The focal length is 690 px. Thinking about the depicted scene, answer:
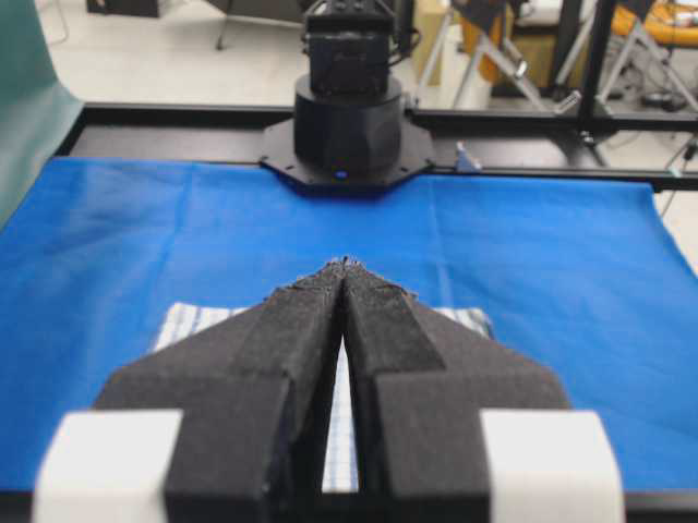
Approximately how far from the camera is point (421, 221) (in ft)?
2.39

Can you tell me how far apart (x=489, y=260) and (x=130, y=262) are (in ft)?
1.12

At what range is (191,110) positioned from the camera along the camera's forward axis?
90.3 centimetres

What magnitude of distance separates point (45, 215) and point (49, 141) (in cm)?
14.4

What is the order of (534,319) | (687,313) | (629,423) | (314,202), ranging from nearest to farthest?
(629,423)
(534,319)
(687,313)
(314,202)

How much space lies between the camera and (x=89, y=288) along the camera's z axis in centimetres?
61.2

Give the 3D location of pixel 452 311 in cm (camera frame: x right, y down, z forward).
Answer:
(10.0, 4.7, 60.1)

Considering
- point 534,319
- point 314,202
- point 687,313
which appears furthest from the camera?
point 314,202

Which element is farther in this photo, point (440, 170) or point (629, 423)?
point (440, 170)

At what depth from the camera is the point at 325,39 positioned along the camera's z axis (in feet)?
2.23

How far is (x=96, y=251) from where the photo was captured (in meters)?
0.66

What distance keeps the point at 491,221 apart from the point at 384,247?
0.421ft

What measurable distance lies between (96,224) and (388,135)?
0.32 m

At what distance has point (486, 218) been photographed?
2.419 feet

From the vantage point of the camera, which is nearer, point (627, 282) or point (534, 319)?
point (534, 319)

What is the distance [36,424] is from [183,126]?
845 millimetres

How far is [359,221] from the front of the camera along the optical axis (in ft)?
2.38

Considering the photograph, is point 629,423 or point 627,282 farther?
point 627,282

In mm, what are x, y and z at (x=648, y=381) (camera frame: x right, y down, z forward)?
(41, 17, 92)

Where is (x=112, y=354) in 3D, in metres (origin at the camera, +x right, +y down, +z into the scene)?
(-0.037, 0.016, 0.114)

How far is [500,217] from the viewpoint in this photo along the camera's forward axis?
29.14 inches

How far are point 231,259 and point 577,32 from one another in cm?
220.4

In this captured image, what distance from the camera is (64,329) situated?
114 mm
